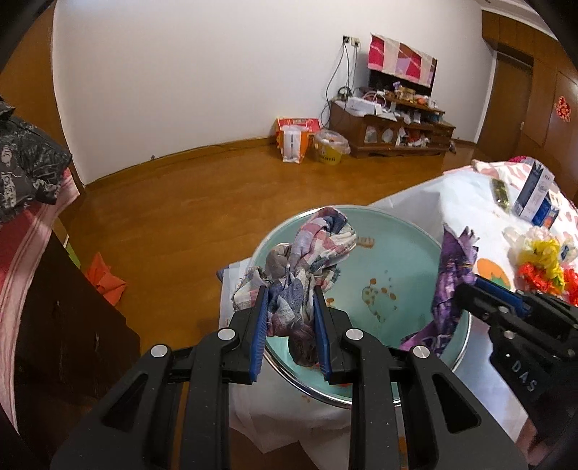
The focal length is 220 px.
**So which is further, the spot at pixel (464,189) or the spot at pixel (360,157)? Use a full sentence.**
In this photo, of the spot at pixel (464,189) and the spot at pixel (360,157), the more distant one is the spot at pixel (360,157).

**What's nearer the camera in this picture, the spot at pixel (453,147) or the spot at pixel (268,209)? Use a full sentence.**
Depth-wise, of the spot at pixel (453,147) and the spot at pixel (268,209), the nearer is the spot at pixel (268,209).

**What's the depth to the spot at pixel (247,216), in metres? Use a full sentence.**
The photo places the spot at pixel (247,216) at a depth of 1.19 metres.

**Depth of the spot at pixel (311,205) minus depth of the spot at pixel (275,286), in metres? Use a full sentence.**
The depth of the spot at pixel (311,205) exceeds that of the spot at pixel (275,286) by 1.15 metres.

